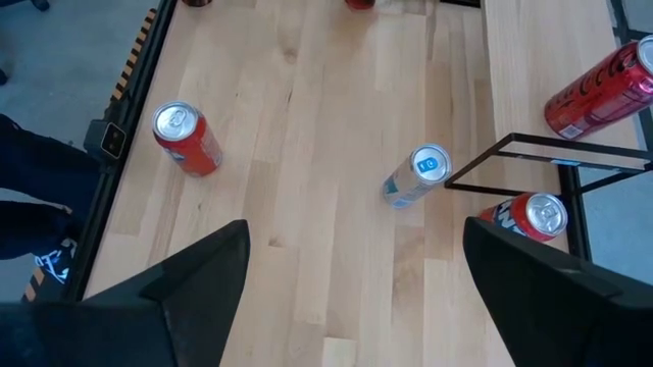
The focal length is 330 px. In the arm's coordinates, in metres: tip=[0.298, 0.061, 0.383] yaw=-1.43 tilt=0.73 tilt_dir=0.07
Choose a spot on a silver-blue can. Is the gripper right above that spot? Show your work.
Silver-blue can: pixel (417, 173)
Going straight down, the gripper lands at: (315, 295)
Gap right in the picture ≈ 0.117 m
Gap up in the picture ≈ 0.135 m
Picture right, in the arm's axes = (cos(yaw), sin(yaw)) = (cos(-1.43), sin(-1.43)) = (0.140, -0.990)
Picture up, in the arm's axes = (-sin(yaw), cos(yaw)) = (0.990, 0.140)
Move = gap right * picture right + gap up * picture up = 0.117 * (0.140, -0.990) + 0.135 * (0.990, 0.140) = (0.150, -0.097) m
Target = tip + move = (0.298, 0.061) + (0.150, -0.097) = (0.448, -0.036) m
Distance to move = sqrt(0.150^2 + (-0.097)^2) = 0.179 m
Lined up (within 0.02 m)? 0.179 >= 0.02, so no
